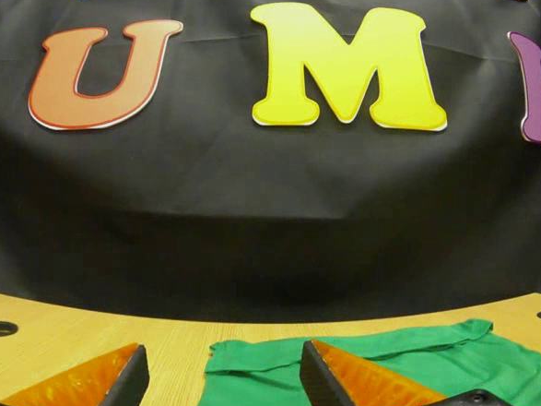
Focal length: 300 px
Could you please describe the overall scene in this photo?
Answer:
A light wooden table stands in front of a black cloth backdrop decorated with large colourful letters, including an orange U and a yellow M. A green cloth lies on the table, and two orange gripper fingers with dark edges reach in from the bottom of the view.
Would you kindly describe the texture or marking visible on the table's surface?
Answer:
A light wood grain.
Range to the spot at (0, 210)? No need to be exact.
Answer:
Measured from the camera, the spot at (0, 210) is 37 cm away.
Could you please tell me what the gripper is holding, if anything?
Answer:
It doesn't appear to be holding anything.
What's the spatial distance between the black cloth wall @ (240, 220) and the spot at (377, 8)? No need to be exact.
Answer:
As the crow flies, the black cloth wall @ (240, 220) to the spot at (377, 8) is 53 cm.
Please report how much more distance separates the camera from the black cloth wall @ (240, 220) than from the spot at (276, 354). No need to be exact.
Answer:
The distance from the camera to the black cloth wall @ (240, 220) exceeds that to the spot at (276, 354) by 13 cm.
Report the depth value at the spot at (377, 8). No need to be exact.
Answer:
The depth of the spot at (377, 8) is 43 cm.
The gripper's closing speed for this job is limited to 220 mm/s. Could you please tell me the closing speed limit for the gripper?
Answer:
The gripper's closing speed is limited to 220 mm/s.
